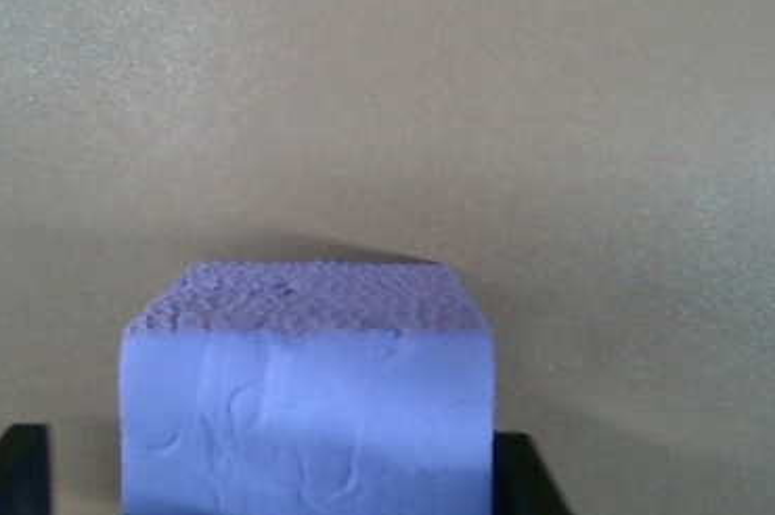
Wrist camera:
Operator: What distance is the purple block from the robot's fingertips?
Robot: It measures 50 mm.
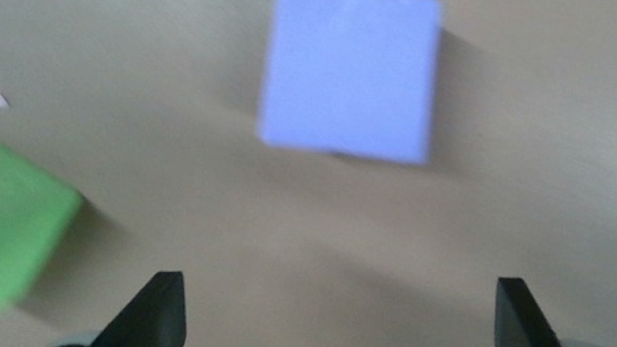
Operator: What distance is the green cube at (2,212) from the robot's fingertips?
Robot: It measures 143 mm.
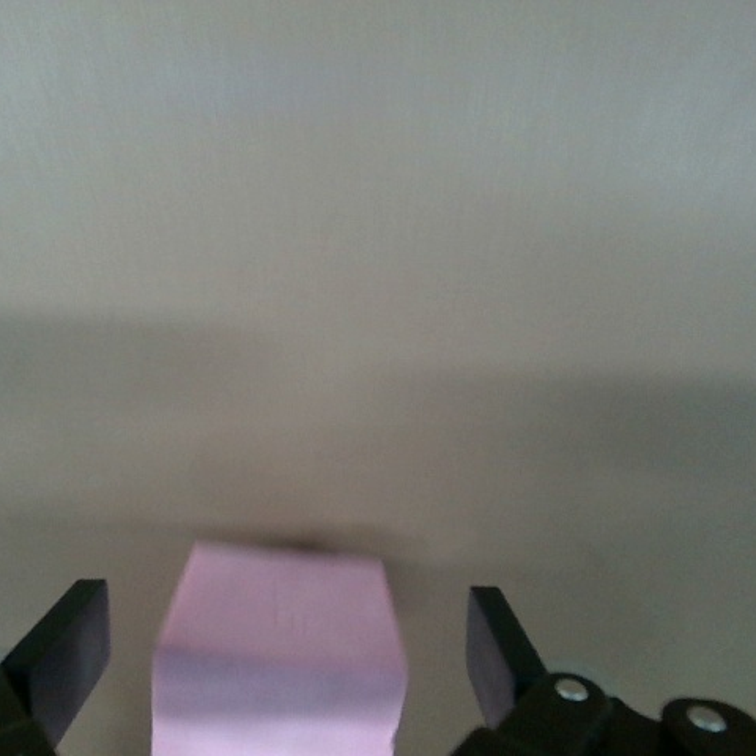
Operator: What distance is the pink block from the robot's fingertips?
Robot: It measures 15 mm.
